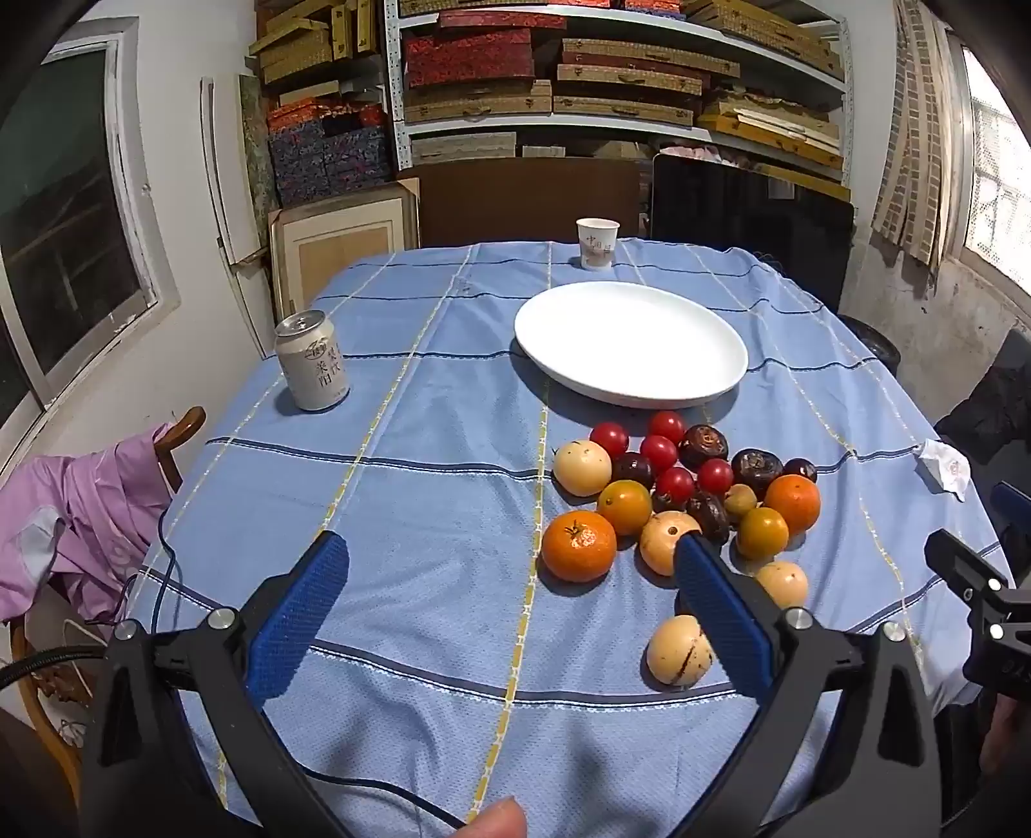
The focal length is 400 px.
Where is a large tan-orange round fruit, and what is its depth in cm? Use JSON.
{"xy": [578, 545], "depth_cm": 21.8}
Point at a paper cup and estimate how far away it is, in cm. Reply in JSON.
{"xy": [596, 234], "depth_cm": 58.9}
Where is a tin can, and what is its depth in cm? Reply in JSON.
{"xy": [306, 338], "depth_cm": 33.1}
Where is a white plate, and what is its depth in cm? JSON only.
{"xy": [624, 344], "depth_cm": 43.6}
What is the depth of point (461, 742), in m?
0.157
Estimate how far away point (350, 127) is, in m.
1.220
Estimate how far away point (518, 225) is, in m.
1.345
